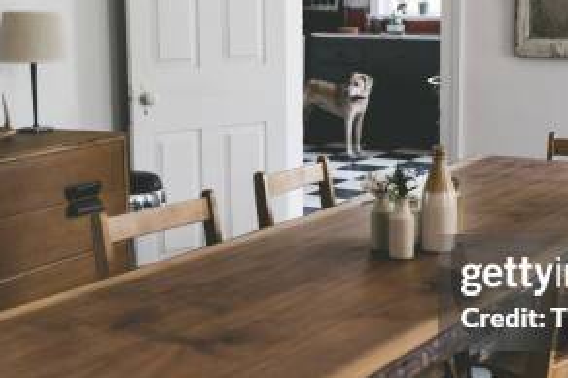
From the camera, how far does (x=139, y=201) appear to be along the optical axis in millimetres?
4459

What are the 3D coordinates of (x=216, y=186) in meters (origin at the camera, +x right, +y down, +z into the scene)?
(-0.31, -0.01, 5.35)

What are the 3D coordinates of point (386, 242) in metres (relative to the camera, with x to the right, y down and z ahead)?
(0.24, 0.12, 2.65)

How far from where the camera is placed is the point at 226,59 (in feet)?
17.3

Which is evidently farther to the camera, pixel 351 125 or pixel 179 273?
pixel 351 125

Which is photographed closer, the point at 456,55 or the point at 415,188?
the point at 415,188

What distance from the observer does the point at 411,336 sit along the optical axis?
6.68 feet

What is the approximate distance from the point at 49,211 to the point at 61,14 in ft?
3.20

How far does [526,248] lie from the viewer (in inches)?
106

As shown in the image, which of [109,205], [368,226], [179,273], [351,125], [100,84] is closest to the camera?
[179,273]

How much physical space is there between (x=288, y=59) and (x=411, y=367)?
372 cm

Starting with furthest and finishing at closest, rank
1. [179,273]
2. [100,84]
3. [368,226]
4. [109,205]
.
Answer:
1. [100,84]
2. [109,205]
3. [368,226]
4. [179,273]

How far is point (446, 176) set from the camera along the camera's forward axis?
8.63 feet

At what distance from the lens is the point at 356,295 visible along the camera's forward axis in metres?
2.32

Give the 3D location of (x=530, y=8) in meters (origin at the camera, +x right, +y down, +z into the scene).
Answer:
(1.07, -0.78, 4.88)

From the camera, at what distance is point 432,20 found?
1017cm

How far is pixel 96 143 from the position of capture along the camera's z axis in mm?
4122

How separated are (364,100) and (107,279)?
712cm

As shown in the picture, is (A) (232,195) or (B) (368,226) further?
(A) (232,195)

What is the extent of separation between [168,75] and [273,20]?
62 centimetres

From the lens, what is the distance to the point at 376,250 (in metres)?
2.68

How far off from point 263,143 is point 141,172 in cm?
85

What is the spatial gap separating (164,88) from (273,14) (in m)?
0.67
